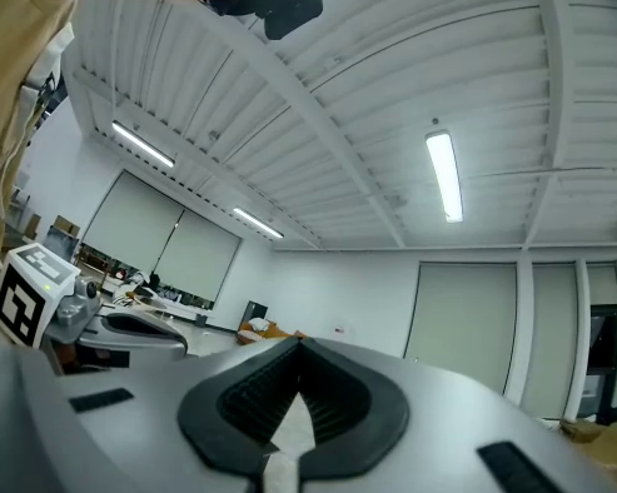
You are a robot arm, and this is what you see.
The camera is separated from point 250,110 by 66.1in.
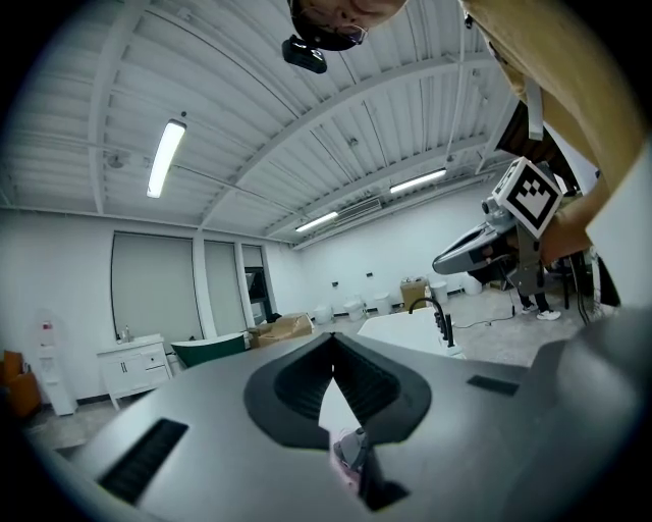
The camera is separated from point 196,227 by 100.2in.
